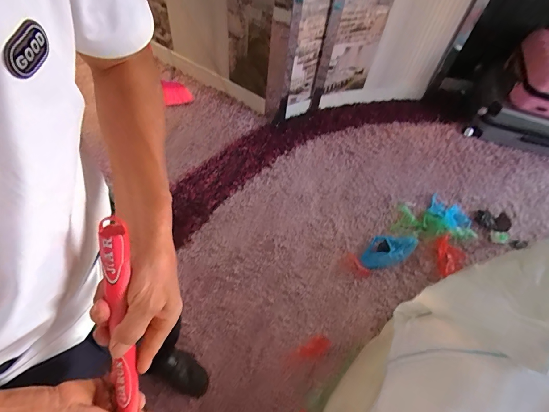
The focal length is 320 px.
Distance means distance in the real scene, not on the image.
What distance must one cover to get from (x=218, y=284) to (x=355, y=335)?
0.528m

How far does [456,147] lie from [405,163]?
331 millimetres

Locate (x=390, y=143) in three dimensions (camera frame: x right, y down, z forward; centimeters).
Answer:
(62.7, -33.7, 174.1)

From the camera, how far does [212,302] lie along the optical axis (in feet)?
3.849

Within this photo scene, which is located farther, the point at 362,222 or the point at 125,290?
the point at 362,222

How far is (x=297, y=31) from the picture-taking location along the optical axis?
1.497 m

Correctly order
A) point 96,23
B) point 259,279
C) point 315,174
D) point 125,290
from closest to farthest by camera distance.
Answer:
1. point 96,23
2. point 125,290
3. point 259,279
4. point 315,174

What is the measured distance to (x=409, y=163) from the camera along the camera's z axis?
1.613 m

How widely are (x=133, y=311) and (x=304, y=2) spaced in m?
1.496

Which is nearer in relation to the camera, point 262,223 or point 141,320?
point 141,320

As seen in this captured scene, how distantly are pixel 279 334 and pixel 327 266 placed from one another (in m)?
0.329

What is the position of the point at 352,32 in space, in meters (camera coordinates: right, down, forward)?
(0.351, -0.779, 1.448)

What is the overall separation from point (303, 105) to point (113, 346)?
165.0 cm

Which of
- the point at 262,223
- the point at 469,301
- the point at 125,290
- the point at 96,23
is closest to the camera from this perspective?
the point at 96,23

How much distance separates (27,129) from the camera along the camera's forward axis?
0.636ft

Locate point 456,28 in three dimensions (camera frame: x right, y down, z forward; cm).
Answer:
(117.7, -114.5, 207.7)

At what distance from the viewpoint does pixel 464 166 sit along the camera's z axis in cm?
164.3

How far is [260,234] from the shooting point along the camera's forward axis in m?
1.362

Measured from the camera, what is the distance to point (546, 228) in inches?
56.46

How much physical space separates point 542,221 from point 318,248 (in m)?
1.015

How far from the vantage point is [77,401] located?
33.0 centimetres

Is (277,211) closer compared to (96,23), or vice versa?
(96,23)

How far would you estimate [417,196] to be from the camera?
153.2 cm
